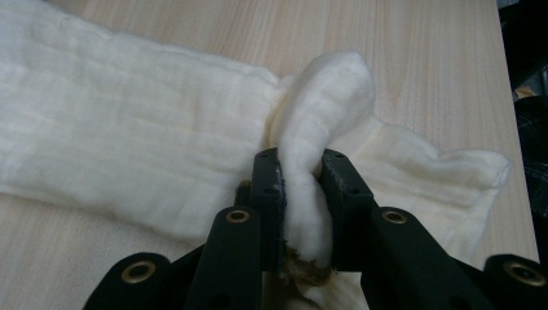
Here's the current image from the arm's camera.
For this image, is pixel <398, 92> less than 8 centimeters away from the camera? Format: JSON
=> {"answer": false}
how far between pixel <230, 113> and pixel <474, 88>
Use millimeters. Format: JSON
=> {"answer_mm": 135}
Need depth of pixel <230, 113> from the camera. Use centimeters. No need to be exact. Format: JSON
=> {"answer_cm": 11}
